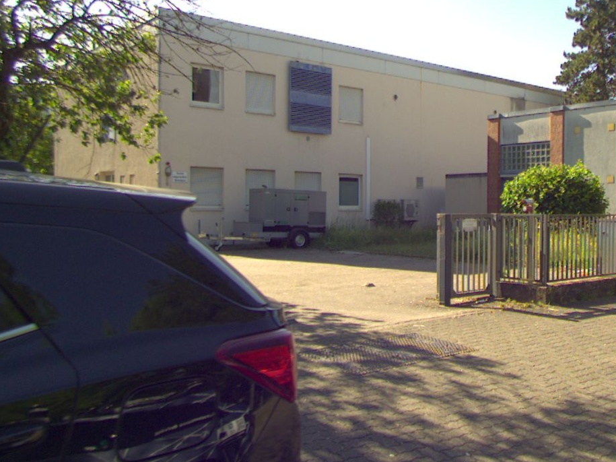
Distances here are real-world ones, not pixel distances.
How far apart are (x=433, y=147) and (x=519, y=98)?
7177 millimetres

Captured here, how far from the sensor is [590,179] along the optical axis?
17588 mm

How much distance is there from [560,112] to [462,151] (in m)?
11.1

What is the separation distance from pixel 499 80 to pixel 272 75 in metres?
13.9

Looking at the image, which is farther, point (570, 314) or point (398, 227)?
point (398, 227)

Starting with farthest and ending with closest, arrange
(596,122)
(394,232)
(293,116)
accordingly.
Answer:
(293,116) > (394,232) > (596,122)

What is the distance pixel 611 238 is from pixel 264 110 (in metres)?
16.1

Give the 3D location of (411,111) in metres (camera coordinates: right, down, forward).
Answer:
(4.87, -5.37, 30.71)

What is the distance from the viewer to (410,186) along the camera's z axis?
101 ft

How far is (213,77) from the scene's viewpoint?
26631 millimetres

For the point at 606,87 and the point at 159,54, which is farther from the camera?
the point at 606,87

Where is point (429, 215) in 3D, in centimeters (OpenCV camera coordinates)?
(587, -69, 3157)

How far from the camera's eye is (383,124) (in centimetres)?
2975

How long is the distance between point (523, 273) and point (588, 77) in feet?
91.0

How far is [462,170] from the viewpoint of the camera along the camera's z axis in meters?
32.8

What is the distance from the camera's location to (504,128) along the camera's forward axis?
77.9ft

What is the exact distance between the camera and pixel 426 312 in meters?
8.89

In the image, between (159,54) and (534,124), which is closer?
(159,54)

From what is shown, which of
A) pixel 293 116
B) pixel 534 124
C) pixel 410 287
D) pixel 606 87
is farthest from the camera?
pixel 606 87

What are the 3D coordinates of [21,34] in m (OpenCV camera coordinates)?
(-3.00, -2.01, 7.40)

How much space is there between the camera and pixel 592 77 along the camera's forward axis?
32.8 metres

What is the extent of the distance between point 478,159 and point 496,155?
9696mm

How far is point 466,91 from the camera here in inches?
1295
